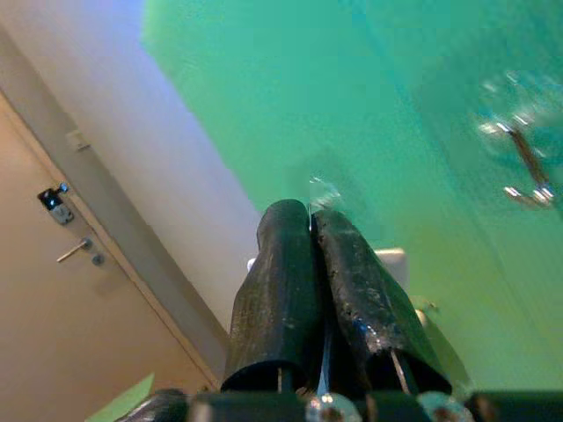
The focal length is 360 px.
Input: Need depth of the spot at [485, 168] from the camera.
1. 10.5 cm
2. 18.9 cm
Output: 1. 10.5 cm
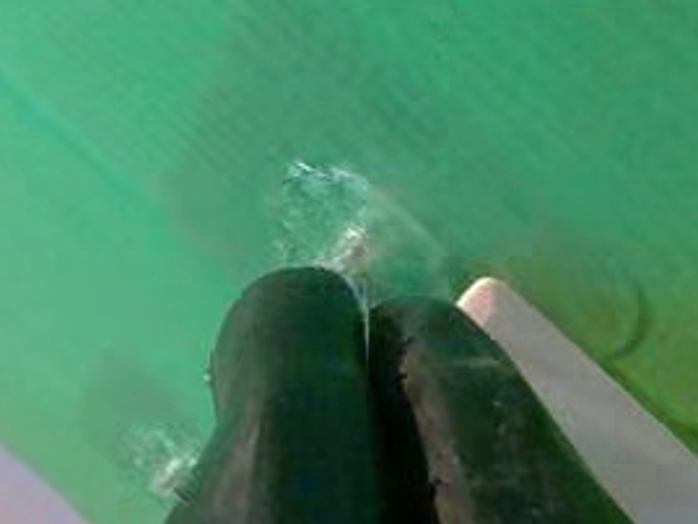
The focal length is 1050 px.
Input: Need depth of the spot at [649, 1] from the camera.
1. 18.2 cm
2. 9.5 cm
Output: 2. 9.5 cm
